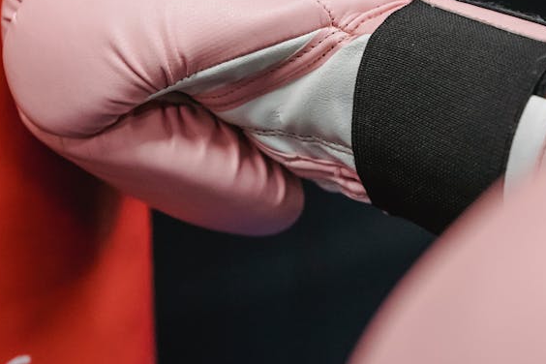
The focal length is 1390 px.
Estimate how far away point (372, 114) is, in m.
0.587
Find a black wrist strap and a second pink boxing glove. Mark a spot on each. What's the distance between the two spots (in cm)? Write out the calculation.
Black wrist strap: pixel (440, 109), depth ~ 57.2 cm
Second pink boxing glove: pixel (281, 74), depth ~ 61.2 cm
Offset in the image plane ~ 6.8 cm
Depth offset = 61.2 - 57.2 = 4.0 cm
Total distance = sqrt(offset in the image plane**2 + depth offset**2) = sqrt(6.8**2 + 4.0**2) = 7.9 cm
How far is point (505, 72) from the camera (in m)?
0.564
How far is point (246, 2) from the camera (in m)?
0.598
